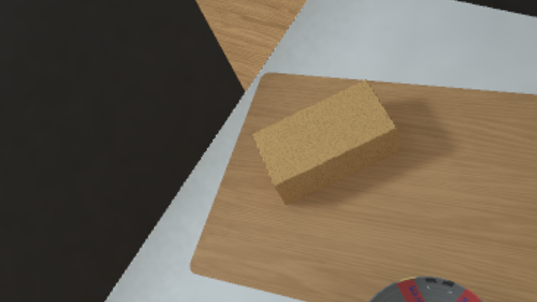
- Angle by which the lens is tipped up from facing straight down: 35°
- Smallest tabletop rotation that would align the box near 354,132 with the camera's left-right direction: 20°
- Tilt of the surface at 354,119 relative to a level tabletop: 0°
